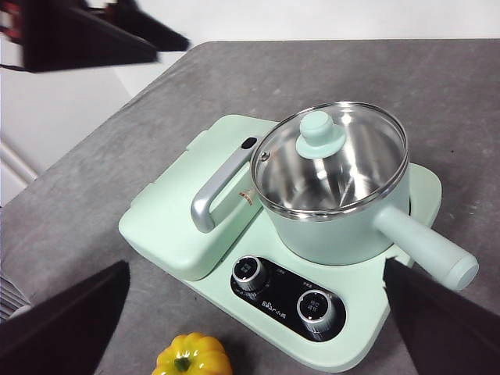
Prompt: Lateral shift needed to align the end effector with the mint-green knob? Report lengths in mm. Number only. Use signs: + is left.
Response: -60

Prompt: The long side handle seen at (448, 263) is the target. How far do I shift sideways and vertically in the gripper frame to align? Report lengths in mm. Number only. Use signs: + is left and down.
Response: (-142, 76)

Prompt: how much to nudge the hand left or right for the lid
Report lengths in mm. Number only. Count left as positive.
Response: -70

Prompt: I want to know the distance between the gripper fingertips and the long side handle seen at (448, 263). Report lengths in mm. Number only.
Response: 201

